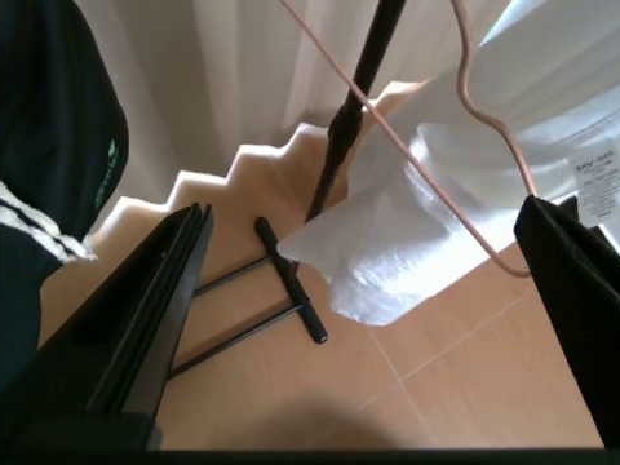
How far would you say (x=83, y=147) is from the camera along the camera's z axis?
18.28 inches

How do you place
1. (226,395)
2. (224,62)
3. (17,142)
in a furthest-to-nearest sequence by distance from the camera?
(226,395) → (224,62) → (17,142)

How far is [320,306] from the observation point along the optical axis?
121.1 cm

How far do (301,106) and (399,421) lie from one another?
92.4 centimetres

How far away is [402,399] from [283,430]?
337mm

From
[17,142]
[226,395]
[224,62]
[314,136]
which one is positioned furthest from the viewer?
[314,136]

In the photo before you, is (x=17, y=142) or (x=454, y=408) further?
(x=454, y=408)

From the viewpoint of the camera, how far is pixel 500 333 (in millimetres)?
1268

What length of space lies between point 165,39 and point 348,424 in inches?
39.31

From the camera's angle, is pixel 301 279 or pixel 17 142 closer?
pixel 17 142

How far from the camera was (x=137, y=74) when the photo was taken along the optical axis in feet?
2.754

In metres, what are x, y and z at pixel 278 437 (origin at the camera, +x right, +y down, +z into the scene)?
(-0.081, 0.526, 1.078)

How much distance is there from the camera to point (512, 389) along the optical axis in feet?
3.983

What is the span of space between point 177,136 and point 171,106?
118 mm

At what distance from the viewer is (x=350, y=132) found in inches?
19.20

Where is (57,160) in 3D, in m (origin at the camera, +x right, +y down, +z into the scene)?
(-0.240, -0.068, 0.411)

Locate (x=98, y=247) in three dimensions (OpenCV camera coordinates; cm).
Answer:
(-56.7, 4.1, 115.7)

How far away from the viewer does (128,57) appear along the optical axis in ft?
2.612

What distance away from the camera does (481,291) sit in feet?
4.293

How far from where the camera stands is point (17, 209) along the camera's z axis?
32.7 centimetres

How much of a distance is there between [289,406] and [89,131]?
2.865ft

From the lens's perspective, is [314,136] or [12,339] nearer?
[12,339]

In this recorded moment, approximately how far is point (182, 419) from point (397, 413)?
1.851 ft
